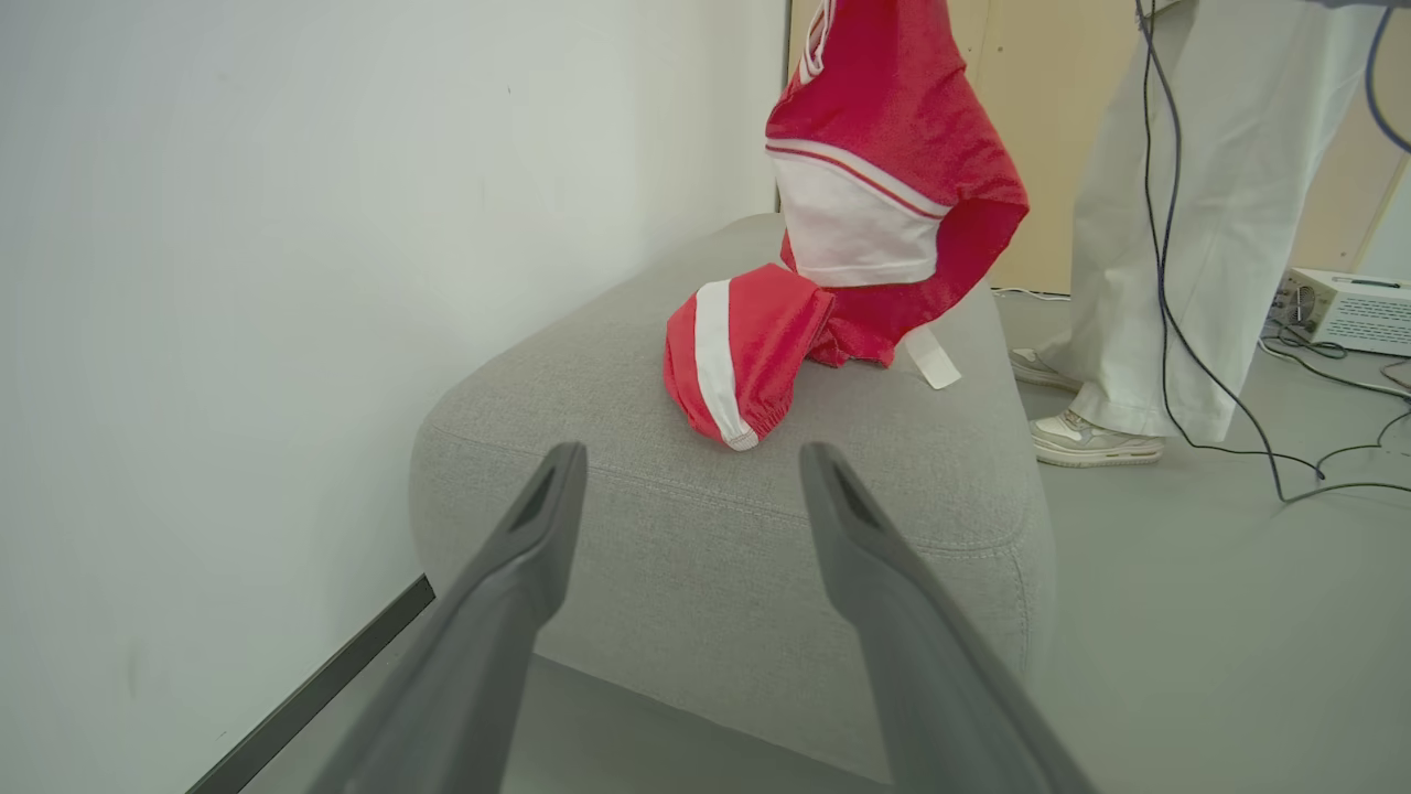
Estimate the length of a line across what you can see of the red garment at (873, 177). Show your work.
Real size: about 14.7 cm
Edges: (783, 203), (999, 142)
Apparent size = sqrt((999 - 783)^2 + (203 - 142)^2) = 224 px
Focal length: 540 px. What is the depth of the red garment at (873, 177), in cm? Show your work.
Distance from the camera = focal length * real size / apparent size = 540 * 14.7 / 224 = 35.4 cm
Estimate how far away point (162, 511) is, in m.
0.394
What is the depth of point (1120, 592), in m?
0.683
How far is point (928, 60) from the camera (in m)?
0.338
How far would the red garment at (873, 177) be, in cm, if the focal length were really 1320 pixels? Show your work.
Distance from the camera = focal length * real size / apparent size = 1320 * 14.7 / 224 = 86.6 cm
